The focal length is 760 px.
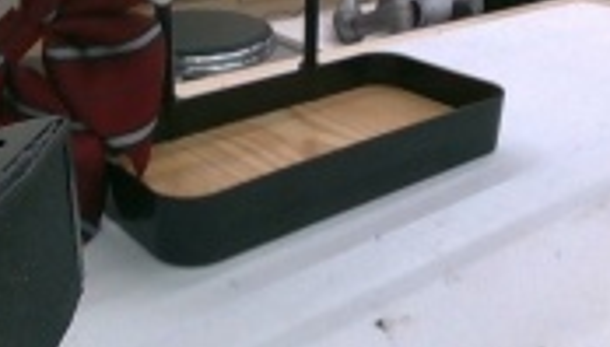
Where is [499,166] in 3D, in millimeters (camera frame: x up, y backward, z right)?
(4, -376, 96)

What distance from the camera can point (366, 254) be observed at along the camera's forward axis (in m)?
0.303

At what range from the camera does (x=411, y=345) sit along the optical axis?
25.3cm

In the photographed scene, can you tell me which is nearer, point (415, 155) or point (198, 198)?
point (198, 198)

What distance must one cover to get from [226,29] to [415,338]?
1.244m

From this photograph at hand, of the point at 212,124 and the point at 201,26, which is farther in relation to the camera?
the point at 201,26

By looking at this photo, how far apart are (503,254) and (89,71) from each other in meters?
0.178

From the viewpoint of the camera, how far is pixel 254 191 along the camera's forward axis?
29.5 cm

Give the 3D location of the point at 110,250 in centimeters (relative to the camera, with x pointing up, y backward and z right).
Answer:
(-3.0, -30.7, -7.8)

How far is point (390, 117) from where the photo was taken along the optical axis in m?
0.407

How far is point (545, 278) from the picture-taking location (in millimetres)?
288

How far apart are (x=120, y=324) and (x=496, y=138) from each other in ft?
0.706

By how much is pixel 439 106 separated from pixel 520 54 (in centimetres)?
15.6

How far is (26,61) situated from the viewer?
0.289 meters

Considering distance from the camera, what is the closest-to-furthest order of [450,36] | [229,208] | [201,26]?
[229,208] → [450,36] → [201,26]

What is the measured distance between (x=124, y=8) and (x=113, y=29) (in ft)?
0.035

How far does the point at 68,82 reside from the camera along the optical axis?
294 mm

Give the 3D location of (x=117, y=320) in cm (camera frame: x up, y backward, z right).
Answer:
(-5.0, -26.5, -6.4)

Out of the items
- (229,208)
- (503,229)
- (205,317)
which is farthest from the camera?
(503,229)

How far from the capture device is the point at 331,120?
1.322 feet

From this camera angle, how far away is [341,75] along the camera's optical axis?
435mm

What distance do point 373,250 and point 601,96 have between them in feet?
0.769
